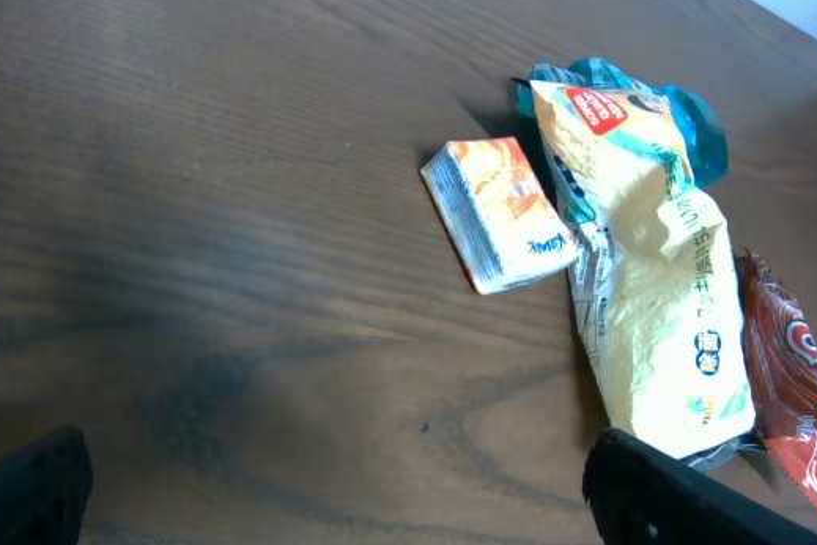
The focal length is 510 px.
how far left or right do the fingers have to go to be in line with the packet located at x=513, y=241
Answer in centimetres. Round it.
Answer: right by 8
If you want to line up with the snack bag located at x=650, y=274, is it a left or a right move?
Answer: right
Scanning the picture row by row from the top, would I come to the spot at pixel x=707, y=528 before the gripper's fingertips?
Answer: no
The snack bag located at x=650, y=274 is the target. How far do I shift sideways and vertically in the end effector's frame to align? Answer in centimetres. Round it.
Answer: right by 15 and down by 3
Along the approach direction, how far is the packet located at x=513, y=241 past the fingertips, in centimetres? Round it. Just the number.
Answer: 15
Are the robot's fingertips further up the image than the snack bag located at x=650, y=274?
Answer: no
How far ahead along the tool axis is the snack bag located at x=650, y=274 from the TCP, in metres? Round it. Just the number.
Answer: 0.15
